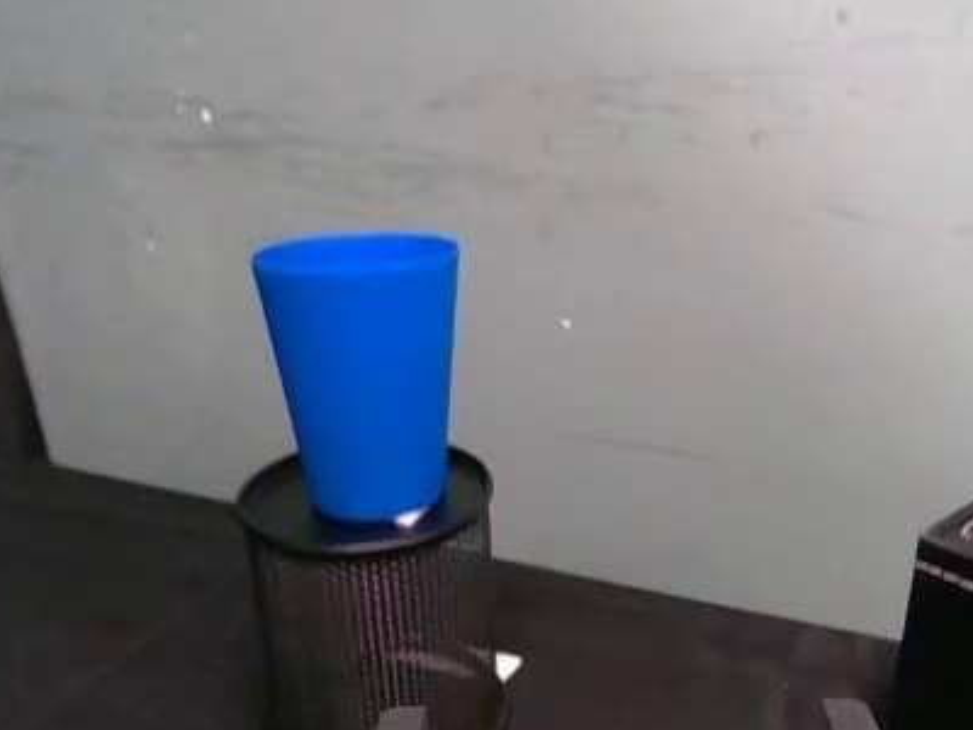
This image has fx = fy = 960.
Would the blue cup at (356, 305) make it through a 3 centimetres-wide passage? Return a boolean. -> false
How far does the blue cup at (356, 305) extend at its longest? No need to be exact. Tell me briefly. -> It's about 10 centimetres long.
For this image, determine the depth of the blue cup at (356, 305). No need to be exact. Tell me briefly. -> That's 27 centimetres.
